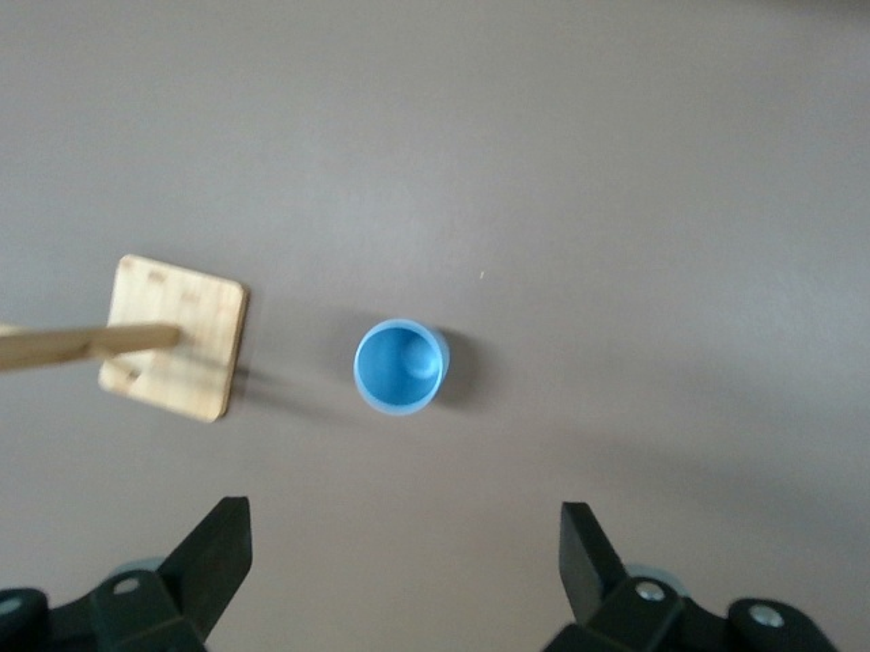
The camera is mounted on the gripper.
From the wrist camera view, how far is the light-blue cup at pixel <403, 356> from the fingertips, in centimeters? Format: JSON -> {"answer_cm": 39.5}
